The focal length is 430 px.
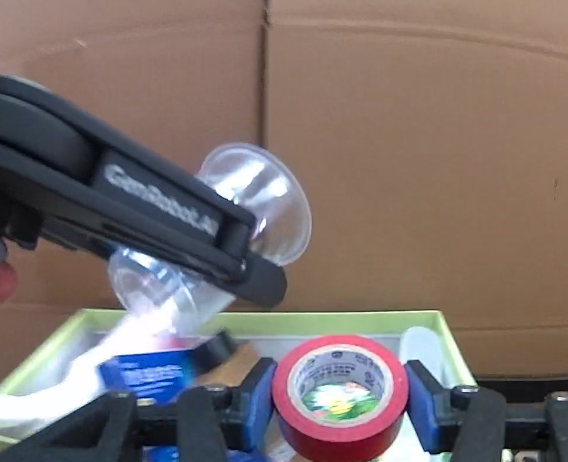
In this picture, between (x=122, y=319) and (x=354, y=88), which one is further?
(x=122, y=319)

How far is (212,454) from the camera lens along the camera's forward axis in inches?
2.63

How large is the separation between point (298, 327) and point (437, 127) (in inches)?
6.79

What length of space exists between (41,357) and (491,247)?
335mm

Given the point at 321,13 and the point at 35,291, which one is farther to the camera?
the point at 35,291

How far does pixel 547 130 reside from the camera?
0.900 feet

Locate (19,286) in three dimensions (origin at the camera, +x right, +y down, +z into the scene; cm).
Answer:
(-23.7, 4.4, 33.6)

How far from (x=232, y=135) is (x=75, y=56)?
146mm

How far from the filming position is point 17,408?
21.0cm

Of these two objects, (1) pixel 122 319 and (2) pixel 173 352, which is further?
(1) pixel 122 319

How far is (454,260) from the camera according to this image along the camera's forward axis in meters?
0.304

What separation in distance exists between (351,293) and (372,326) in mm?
28

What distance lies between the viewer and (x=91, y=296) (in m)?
0.335

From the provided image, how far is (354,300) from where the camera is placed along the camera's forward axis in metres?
0.317

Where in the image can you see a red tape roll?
(340,399)

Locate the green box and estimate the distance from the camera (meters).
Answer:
(446,340), 0.262 meters

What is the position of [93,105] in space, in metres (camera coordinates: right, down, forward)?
(-0.146, -0.096, 0.303)

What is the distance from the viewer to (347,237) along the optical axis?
0.307m

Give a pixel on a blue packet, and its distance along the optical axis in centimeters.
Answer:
(143, 373), 24.0 centimeters

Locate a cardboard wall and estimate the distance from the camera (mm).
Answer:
[455,116], 281 mm

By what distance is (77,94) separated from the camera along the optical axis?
30.1 cm
